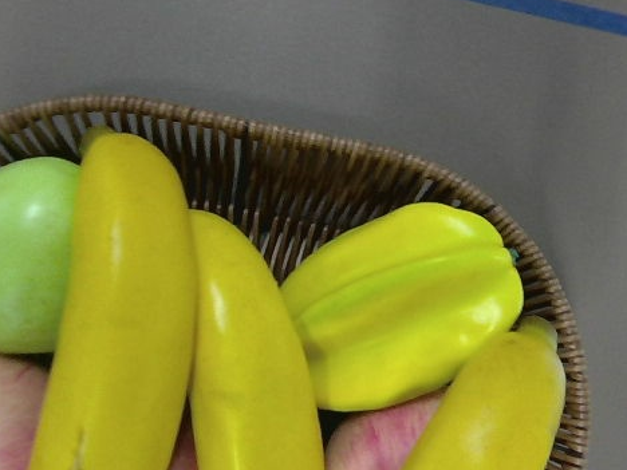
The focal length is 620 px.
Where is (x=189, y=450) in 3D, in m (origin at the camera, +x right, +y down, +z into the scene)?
(-0.039, 0.069, 0.198)

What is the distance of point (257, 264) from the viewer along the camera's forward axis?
0.212 meters

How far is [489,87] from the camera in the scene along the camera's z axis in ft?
0.964

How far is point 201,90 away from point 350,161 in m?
0.087

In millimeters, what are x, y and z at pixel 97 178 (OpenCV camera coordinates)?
(-69, -18, 200)

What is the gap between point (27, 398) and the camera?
0.221m

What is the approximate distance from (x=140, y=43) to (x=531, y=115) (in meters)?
0.188

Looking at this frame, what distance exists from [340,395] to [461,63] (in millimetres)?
170

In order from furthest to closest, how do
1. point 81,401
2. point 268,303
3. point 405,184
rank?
1. point 405,184
2. point 268,303
3. point 81,401

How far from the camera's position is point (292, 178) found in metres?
0.264

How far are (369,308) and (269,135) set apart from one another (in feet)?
0.270

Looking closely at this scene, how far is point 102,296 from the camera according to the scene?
0.591 ft

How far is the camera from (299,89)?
292 mm

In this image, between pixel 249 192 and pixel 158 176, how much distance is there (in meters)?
0.068

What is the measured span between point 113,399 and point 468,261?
12.4 cm

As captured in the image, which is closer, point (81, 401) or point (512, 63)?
point (81, 401)

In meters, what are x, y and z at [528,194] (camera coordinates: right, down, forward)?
(0.103, -0.019, 0.294)

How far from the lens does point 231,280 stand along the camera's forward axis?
0.199 metres

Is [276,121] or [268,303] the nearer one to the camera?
[268,303]

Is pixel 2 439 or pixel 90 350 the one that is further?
pixel 2 439

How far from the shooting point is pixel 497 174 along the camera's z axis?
0.964ft

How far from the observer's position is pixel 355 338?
0.707 feet

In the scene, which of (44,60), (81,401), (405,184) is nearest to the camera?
(81,401)
